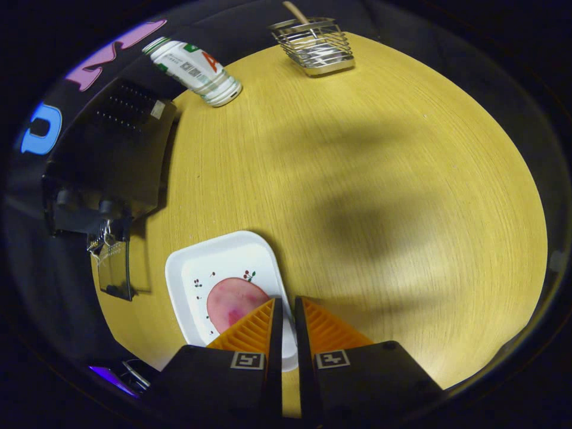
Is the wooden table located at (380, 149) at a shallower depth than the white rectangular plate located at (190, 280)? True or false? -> true
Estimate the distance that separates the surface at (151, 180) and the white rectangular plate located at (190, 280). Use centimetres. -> ~16.3 cm
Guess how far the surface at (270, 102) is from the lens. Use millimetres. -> ~211 mm
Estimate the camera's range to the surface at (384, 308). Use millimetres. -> ~118 mm
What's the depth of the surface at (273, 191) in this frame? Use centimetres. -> ~17.8 cm
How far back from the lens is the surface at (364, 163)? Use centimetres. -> ~15.0 cm
